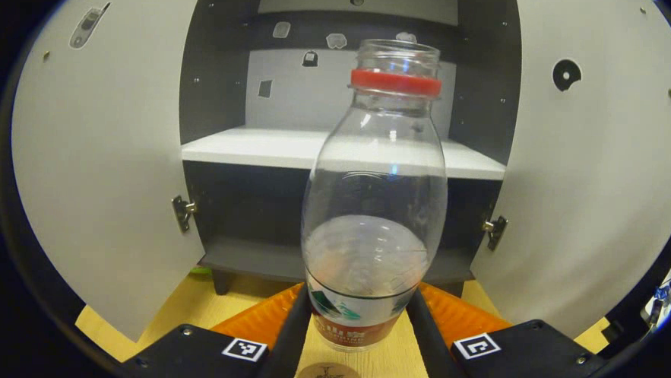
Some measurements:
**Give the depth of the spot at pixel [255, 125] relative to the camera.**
0.545 m

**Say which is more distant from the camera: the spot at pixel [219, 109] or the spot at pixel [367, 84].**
The spot at pixel [219, 109]

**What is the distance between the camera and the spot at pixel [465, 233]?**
0.378 m

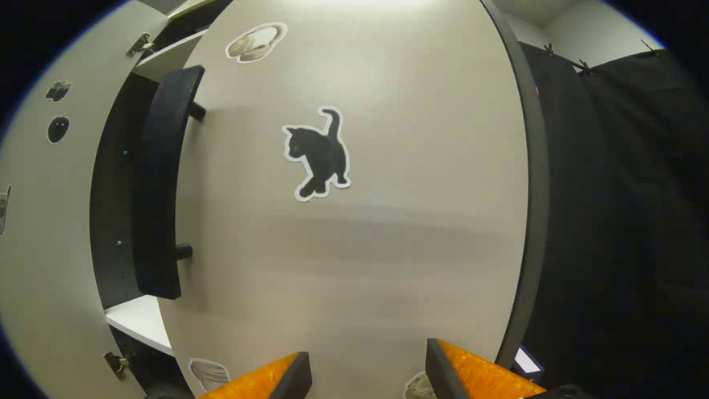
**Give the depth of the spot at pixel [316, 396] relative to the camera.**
0.139 m

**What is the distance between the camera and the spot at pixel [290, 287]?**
0.145 m

